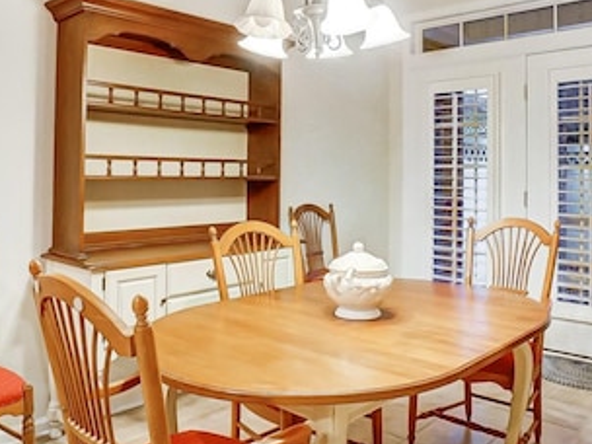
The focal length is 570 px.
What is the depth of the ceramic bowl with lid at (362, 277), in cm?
177.9
